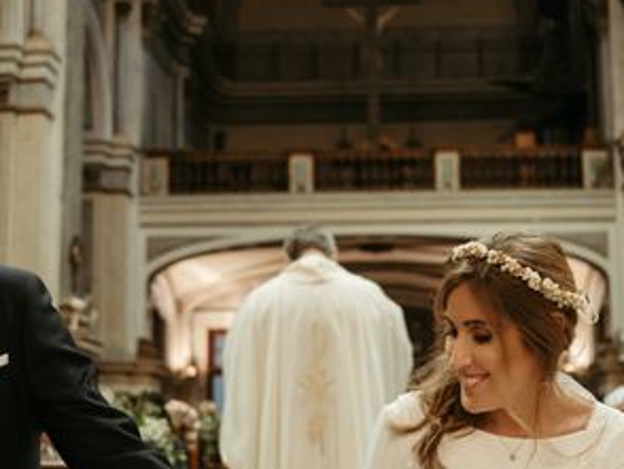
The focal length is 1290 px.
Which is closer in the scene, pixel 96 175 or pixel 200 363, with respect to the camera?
pixel 96 175

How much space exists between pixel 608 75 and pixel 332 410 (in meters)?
16.7

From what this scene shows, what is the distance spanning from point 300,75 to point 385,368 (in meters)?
25.5

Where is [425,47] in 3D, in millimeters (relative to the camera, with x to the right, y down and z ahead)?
(2674, -4435, 31475)

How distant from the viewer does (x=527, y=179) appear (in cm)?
2166

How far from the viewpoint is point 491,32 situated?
31520mm

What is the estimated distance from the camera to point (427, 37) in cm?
3151

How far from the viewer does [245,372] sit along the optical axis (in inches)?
234

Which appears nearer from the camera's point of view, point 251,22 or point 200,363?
point 200,363

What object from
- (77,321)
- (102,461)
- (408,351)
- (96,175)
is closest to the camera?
(102,461)

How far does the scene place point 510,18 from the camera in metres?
31.7

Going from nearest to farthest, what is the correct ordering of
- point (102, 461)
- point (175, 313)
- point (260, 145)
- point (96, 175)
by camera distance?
point (102, 461) < point (96, 175) < point (175, 313) < point (260, 145)

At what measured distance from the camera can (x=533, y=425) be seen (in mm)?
2559

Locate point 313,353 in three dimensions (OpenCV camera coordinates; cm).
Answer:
(0, 55, 598)

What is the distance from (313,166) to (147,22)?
151 inches

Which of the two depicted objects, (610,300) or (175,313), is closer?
(610,300)

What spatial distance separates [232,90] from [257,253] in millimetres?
7756

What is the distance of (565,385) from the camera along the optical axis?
2.67 m

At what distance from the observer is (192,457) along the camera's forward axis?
9.68 metres

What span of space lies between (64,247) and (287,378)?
36.9 ft

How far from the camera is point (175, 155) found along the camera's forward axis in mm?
21705

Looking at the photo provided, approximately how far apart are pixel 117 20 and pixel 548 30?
9939 millimetres

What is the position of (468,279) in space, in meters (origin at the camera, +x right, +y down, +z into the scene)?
(0.30, 0.09, 2.56)
